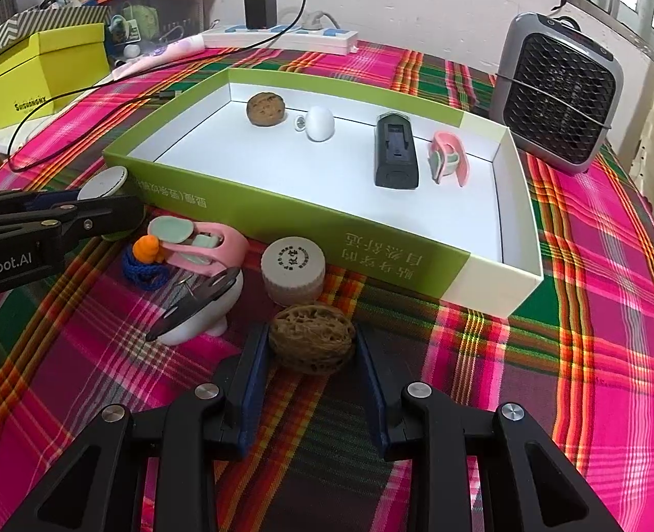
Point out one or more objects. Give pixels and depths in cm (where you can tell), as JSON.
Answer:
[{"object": "tablecloth", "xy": [593, 344]}, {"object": "walnut", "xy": [312, 340], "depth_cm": 10.3}]

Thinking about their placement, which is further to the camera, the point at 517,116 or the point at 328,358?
the point at 517,116

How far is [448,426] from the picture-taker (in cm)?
6.5

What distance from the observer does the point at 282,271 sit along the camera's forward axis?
0.125 m

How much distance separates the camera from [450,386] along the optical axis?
119 millimetres

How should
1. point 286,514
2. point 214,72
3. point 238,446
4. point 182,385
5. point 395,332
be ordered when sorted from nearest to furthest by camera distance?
point 238,446, point 286,514, point 182,385, point 395,332, point 214,72

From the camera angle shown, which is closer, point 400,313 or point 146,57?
point 400,313

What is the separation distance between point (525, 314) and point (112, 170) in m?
0.231

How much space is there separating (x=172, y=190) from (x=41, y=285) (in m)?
0.103

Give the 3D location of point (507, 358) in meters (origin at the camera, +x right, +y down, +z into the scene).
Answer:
(0.084, 0.044, 0.125)

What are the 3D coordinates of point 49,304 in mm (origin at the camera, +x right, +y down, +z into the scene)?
(-151, 23, 123)

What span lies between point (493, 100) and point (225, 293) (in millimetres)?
273

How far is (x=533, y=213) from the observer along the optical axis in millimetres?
133

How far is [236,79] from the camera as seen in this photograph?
0.758 ft

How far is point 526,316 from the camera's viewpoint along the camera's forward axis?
0.138 meters

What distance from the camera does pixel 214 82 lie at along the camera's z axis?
0.217m

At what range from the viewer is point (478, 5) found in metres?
0.349

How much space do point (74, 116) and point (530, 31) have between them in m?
0.477
